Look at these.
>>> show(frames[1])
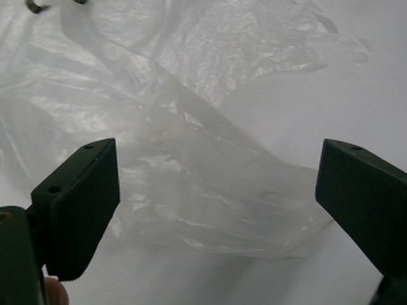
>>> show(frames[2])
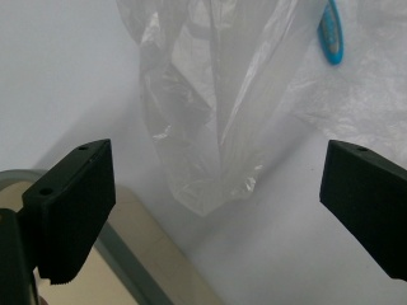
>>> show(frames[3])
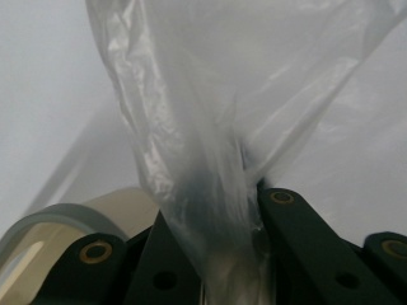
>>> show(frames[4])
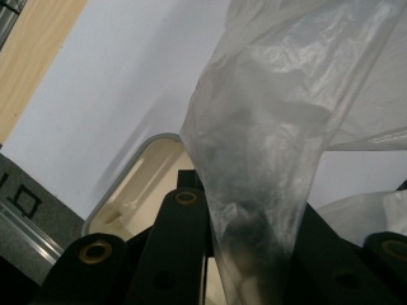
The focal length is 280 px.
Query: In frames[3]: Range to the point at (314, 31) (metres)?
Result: 0.180 m
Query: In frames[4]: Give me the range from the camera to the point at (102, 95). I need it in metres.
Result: 0.407 m
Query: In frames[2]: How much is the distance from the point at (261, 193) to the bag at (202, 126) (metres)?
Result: 0.063 m
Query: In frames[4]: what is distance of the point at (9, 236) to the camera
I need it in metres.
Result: 1.200 m
